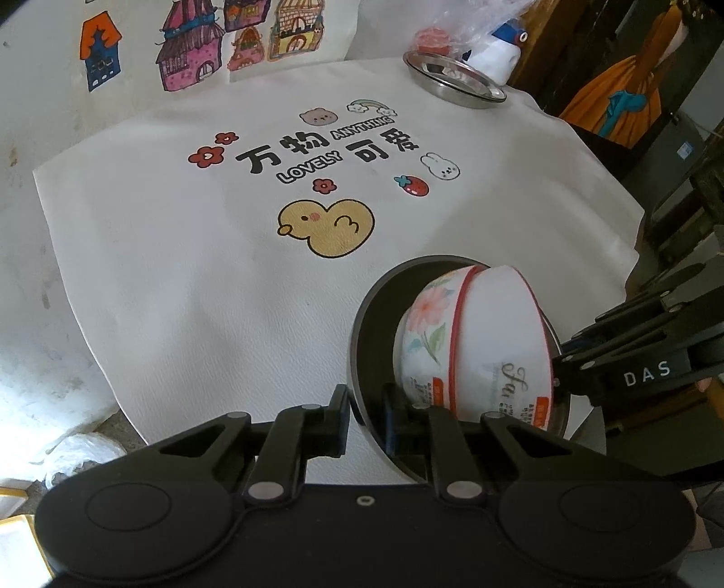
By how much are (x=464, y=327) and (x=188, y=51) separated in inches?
15.32

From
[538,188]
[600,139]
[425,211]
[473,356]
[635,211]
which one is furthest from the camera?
[600,139]

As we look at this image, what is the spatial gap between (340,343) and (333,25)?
440mm

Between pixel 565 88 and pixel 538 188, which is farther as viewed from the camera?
pixel 565 88

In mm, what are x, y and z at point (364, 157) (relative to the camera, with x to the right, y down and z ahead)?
(-1, -146, 295)

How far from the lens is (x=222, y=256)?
20.9cm

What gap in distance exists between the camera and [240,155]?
25.9 cm

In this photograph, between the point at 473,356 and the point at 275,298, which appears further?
the point at 275,298

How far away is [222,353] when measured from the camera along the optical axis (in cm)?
17.9

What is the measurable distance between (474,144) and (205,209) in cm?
31.6

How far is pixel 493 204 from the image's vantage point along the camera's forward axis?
0.311 metres

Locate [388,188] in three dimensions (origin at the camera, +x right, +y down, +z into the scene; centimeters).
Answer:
(2.0, -10.8, 28.0)

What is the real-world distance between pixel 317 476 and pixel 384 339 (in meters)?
0.081

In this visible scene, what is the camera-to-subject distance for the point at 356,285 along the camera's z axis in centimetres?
22.6

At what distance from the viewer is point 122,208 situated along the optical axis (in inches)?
8.10

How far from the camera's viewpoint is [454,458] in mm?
71

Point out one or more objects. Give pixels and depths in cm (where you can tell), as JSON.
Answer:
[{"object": "dark plate", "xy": [362, 326], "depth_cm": 15.2}, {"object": "steel dish", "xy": [453, 79]}]

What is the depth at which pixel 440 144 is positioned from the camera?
341 mm
